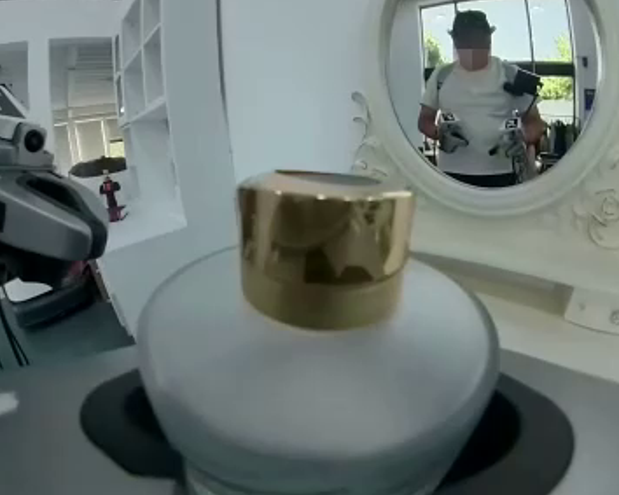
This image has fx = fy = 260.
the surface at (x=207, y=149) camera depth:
108 centimeters
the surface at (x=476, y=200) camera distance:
52 centimeters
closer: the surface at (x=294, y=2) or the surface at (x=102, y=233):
the surface at (x=102, y=233)
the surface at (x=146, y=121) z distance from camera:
137 centimeters
